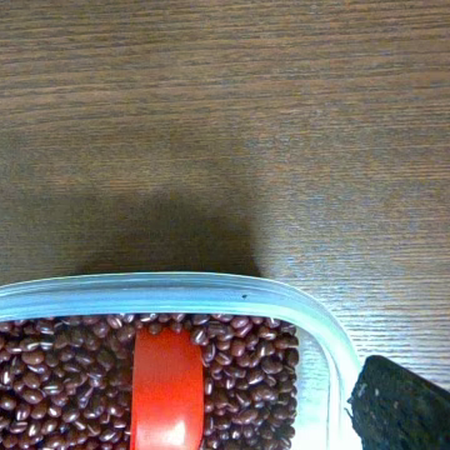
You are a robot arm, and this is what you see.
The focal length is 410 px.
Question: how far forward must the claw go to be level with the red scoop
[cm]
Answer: 5.0 cm

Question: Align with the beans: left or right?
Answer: Left

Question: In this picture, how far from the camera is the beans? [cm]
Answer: 16.3 cm

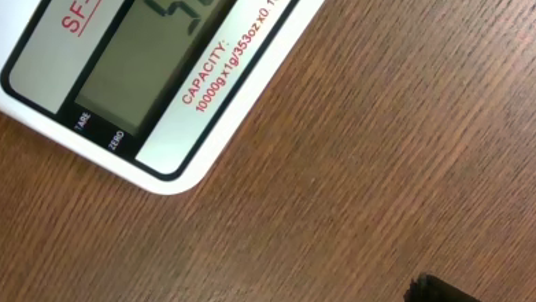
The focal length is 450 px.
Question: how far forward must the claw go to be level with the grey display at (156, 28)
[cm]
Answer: 4.8 cm

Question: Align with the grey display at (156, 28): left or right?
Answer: Left

